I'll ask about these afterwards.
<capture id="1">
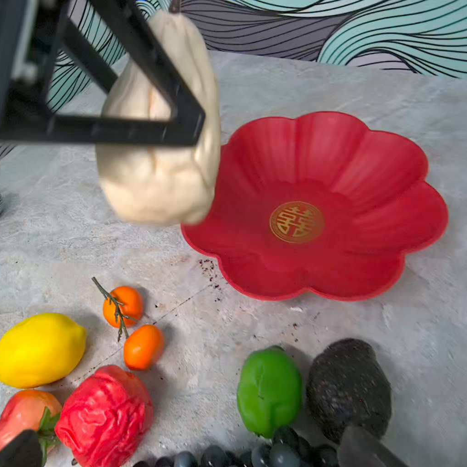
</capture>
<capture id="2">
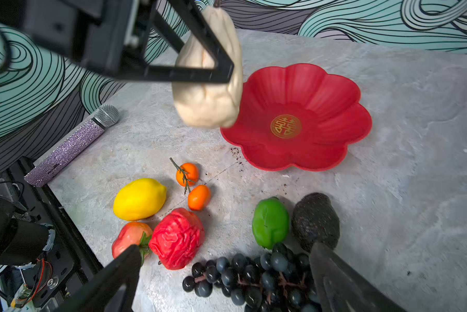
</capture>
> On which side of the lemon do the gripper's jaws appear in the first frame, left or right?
right
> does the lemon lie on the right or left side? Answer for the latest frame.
left
